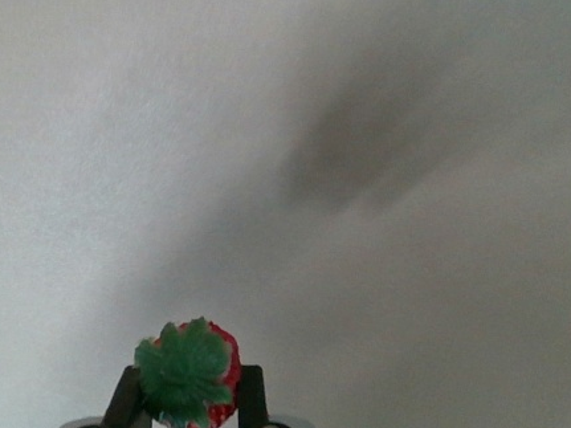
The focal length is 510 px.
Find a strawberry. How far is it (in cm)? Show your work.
Pixel: (190, 369)
Edge pixels: (142, 387), (240, 370)
Size in pixels = √((240 - 142)² + (387 - 370)²) = 99 px
Real size ≈ 2.8 cm
Depth = focal length × real size / size in pixels = 510 × 2.8 / 99 = 14.4 cm
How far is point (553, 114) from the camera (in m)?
0.19
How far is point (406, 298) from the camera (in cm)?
23.9
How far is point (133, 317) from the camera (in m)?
0.28
